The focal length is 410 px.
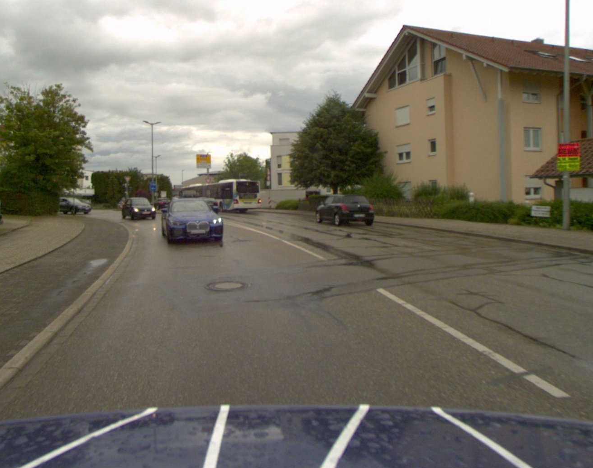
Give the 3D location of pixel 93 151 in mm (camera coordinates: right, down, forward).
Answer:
(-18012, -7248, 33491)

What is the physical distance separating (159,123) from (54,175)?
1287 centimetres

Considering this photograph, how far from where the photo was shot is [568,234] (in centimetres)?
1435

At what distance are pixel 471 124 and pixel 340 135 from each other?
8652 millimetres

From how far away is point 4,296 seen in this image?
633 centimetres

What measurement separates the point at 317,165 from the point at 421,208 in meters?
10.2

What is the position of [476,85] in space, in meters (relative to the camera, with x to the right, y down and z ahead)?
(10.65, -9.17, 26.74)

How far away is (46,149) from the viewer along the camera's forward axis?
88.9 ft

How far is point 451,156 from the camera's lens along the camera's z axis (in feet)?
93.4

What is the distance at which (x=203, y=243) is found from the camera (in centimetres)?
1358

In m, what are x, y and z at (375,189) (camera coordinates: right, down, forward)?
(5.17, -3.21, 29.90)

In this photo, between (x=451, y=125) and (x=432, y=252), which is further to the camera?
(x=451, y=125)

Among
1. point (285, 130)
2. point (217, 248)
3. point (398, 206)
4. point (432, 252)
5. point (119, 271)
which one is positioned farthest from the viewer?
point (285, 130)

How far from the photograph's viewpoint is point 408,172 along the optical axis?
3148 cm

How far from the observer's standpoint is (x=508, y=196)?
83.7 ft

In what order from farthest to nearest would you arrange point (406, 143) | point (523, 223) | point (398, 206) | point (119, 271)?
point (406, 143) > point (398, 206) > point (523, 223) > point (119, 271)

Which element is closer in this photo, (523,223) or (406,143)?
(523,223)

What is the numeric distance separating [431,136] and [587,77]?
27.7ft

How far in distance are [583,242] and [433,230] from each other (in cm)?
521

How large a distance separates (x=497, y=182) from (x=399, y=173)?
735 cm

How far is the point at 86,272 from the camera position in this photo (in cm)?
872

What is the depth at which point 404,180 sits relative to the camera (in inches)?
1256

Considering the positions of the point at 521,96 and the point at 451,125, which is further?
the point at 451,125
